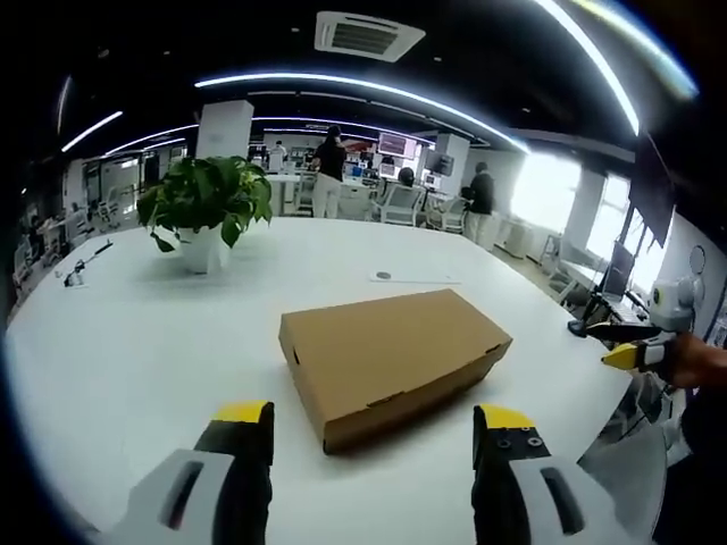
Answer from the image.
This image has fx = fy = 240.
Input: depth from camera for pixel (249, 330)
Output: 36.8 cm or so.
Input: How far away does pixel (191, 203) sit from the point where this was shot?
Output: About 35.2 cm from the camera.
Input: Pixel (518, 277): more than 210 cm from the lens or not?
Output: no
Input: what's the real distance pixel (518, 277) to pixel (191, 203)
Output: About 110.9 cm, straight-line.
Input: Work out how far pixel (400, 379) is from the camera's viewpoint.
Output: It's 22.8 cm away.
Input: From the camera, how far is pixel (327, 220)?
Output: It's roughly 103.9 cm from the lens.
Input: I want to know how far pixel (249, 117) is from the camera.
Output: Roughly 358.8 cm from the viewpoint.
